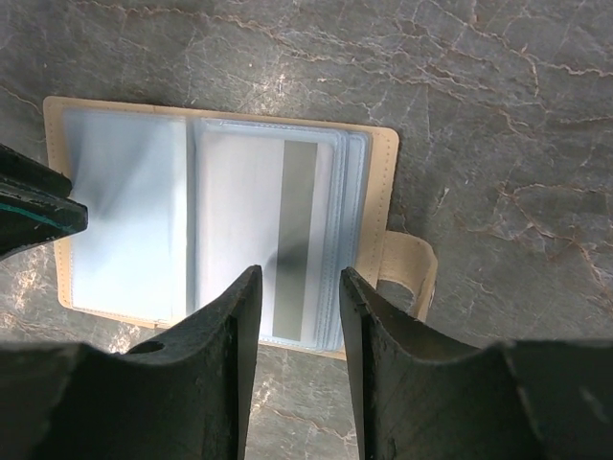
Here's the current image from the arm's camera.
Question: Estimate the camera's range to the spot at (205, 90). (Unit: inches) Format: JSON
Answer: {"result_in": 6.1}

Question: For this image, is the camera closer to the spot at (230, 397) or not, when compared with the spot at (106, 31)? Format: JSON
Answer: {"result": true}

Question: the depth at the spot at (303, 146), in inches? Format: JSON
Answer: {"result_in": 5.8}

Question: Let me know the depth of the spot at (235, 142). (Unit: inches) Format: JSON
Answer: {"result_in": 5.9}

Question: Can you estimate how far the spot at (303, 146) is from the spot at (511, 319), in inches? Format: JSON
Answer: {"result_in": 4.4}

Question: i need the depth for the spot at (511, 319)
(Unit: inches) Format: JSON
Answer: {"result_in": 6.1}

